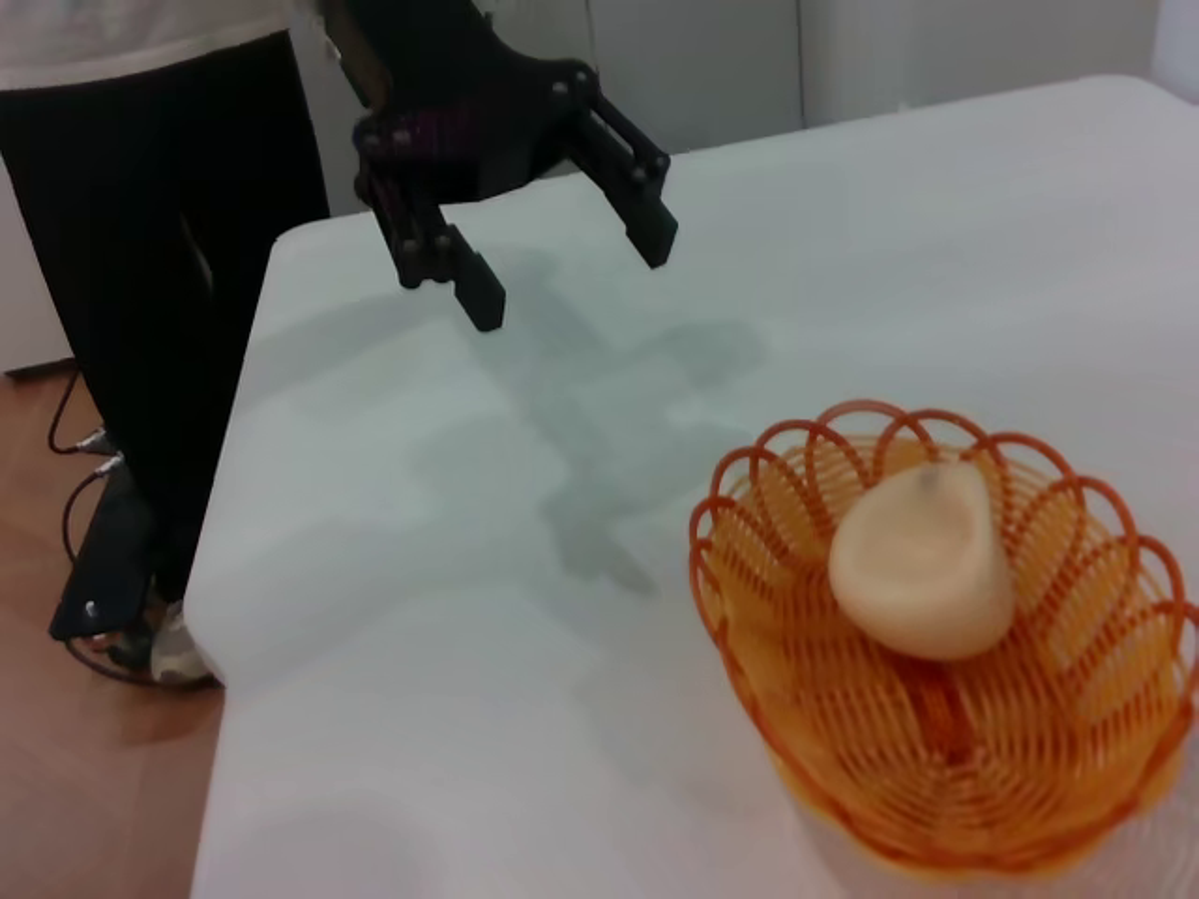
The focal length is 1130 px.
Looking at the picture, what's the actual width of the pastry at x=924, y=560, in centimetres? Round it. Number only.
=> 5
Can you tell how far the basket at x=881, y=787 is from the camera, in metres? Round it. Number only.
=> 0.33
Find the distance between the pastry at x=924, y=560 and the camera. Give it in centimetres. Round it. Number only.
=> 35
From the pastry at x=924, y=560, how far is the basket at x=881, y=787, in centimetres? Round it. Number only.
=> 7
